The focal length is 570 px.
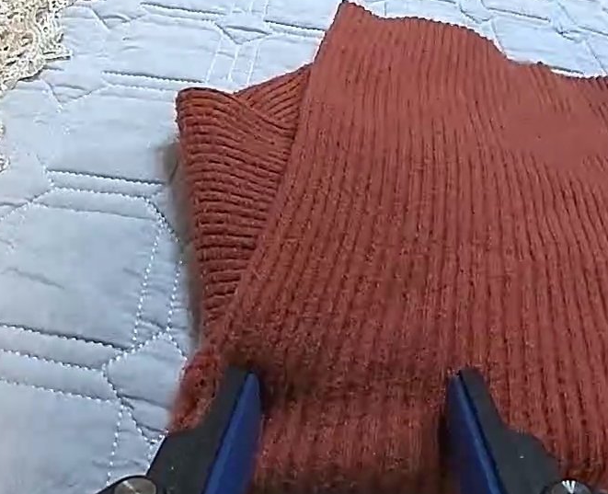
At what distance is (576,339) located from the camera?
13.1cm

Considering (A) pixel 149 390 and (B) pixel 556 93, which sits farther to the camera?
(B) pixel 556 93

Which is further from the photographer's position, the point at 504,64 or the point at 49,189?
the point at 504,64

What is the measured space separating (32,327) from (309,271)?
0.249 feet

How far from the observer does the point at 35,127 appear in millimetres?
193

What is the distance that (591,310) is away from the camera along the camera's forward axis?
13.8 cm

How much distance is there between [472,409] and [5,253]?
13.5cm

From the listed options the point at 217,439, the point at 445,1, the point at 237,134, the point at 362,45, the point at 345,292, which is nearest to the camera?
the point at 217,439

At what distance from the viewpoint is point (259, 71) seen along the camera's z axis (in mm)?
228

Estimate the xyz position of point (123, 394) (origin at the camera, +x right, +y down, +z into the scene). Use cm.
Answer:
(-4.4, 3.6, 13.1)

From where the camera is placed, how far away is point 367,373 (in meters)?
0.124

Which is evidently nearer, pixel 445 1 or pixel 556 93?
pixel 556 93

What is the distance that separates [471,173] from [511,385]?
72mm

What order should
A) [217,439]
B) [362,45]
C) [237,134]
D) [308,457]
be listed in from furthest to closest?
[362,45], [237,134], [308,457], [217,439]

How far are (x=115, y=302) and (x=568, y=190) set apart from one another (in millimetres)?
143

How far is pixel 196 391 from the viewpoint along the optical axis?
0.415ft

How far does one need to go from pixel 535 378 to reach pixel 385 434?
39 mm

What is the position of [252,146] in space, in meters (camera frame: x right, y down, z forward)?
(-0.016, -0.030, 0.170)

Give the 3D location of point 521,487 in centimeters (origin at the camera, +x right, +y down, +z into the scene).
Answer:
(3.3, 3.8, 7.9)

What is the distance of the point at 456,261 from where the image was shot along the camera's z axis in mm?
145

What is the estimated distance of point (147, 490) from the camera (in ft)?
0.257

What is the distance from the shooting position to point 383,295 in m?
0.136
